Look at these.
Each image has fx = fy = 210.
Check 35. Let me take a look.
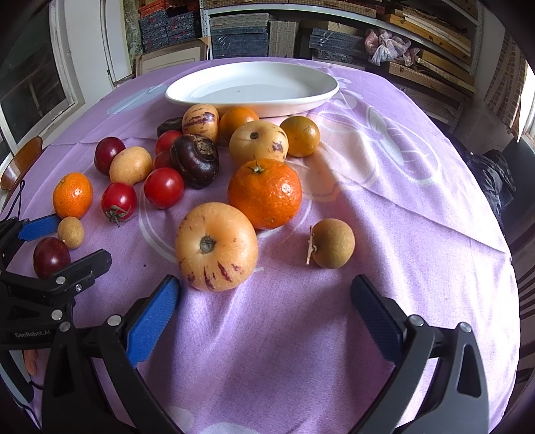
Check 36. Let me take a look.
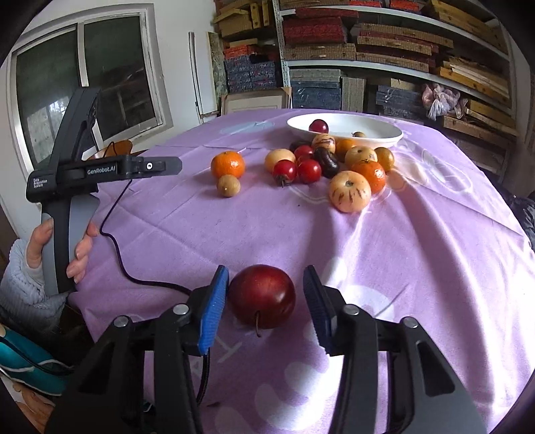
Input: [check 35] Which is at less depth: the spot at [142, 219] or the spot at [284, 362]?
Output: The spot at [284, 362].
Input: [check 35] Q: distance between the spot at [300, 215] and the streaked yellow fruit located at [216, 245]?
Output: Approx. 66 millimeters.
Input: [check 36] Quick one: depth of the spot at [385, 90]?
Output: Approx. 1044 millimeters.
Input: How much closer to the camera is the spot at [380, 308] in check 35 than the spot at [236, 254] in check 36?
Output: 117 millimeters.
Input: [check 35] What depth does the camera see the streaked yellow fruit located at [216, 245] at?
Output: Approx. 98 millimeters.
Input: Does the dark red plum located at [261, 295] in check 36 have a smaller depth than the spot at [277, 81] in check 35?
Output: Yes.
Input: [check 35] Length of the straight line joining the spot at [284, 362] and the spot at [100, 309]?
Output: Approx. 124 millimeters.
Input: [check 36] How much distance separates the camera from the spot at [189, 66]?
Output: Approx. 1249 millimeters.
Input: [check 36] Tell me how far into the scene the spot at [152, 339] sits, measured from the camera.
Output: Approx. 63 millimeters.
